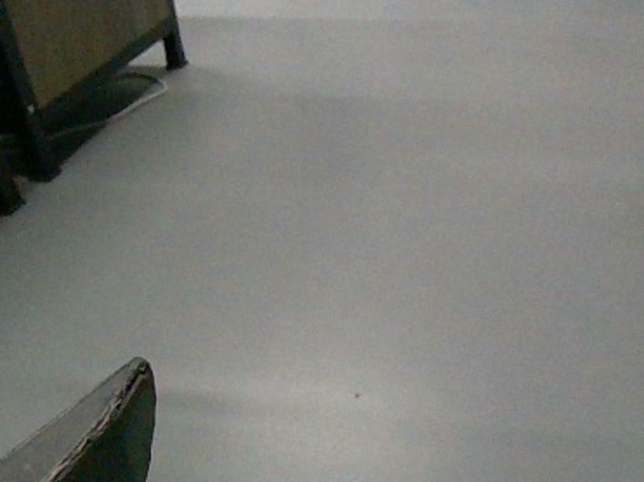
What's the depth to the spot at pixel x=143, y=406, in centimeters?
About 9.7 cm
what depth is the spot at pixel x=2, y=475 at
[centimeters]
About 7.7 cm
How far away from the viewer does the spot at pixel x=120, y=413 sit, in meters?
About 0.088 m
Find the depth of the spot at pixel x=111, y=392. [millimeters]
About 89 mm
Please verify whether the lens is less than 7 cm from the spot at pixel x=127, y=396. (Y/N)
N
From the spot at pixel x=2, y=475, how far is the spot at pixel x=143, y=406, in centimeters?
About 2.2 cm
